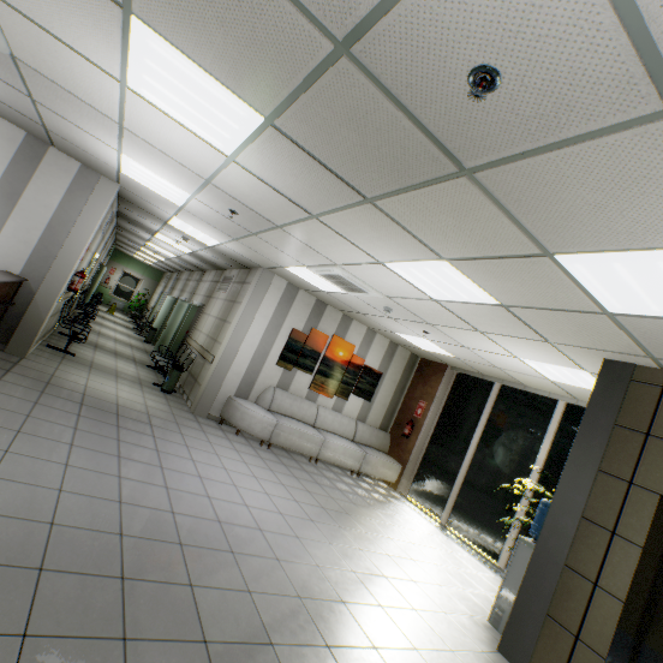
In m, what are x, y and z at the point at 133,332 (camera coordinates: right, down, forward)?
(-8.52, 0.02, 16.19)

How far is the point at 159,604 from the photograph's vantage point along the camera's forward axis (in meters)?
2.54

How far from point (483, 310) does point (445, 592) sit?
3.52m

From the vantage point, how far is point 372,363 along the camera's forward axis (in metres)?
9.73

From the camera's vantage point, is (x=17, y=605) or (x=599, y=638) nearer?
(x=17, y=605)

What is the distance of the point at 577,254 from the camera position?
2710mm

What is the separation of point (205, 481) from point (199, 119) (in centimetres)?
402

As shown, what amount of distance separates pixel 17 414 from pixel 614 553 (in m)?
6.22

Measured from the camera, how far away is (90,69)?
3.04 m

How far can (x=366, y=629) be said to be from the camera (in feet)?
11.1

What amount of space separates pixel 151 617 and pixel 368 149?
3.30 m

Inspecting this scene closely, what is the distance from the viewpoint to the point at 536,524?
4.68m

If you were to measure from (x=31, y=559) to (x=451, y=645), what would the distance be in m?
3.66

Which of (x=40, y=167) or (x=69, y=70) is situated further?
(x=40, y=167)

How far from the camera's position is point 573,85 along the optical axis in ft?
5.11

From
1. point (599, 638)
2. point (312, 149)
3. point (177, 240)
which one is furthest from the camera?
point (177, 240)

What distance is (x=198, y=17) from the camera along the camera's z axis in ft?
6.62

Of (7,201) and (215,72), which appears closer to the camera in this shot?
(215,72)

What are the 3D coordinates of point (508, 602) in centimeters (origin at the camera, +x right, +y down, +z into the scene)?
(201, 308, 453)

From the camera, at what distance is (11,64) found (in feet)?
11.8

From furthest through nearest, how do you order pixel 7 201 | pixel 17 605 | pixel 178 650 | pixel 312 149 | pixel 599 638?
pixel 7 201, pixel 599 638, pixel 312 149, pixel 178 650, pixel 17 605

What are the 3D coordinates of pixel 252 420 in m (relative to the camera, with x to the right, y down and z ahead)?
(-1.55, 1.74, 7.49)

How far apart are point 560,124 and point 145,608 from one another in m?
3.57
